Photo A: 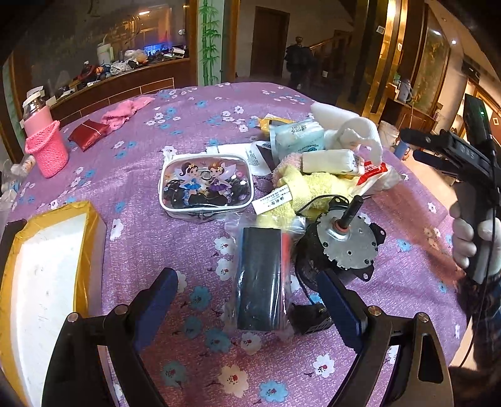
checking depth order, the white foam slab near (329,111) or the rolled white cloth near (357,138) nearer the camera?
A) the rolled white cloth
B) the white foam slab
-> A
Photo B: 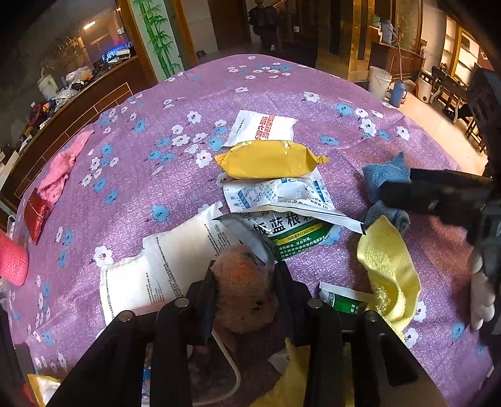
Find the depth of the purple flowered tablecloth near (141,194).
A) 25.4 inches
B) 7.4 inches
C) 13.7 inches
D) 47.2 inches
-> B
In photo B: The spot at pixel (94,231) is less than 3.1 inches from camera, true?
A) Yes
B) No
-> B
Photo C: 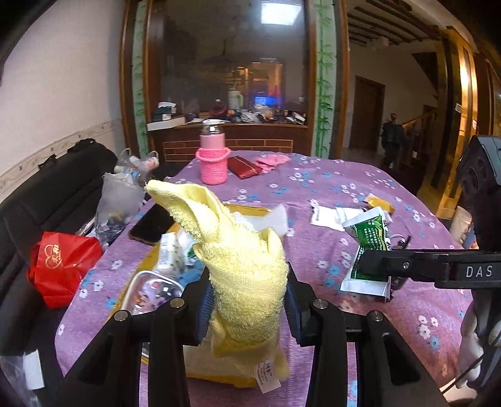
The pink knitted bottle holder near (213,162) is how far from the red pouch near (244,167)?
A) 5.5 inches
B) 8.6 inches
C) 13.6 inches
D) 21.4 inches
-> A
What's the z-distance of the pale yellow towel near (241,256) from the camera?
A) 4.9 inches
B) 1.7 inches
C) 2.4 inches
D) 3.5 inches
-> D
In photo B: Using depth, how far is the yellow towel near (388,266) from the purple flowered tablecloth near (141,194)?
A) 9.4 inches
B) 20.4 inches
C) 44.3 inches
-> A
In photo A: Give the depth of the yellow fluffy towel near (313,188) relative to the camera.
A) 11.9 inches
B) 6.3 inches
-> B
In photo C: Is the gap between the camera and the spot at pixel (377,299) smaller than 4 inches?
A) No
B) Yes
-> A
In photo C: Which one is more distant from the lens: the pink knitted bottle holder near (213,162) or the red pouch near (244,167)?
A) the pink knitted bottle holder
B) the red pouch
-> B
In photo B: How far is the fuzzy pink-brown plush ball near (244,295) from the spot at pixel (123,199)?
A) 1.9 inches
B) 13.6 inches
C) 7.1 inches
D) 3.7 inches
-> C
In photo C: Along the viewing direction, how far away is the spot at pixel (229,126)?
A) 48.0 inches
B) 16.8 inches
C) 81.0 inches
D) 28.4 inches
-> A
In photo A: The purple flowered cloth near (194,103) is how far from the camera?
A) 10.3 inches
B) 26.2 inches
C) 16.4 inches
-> C
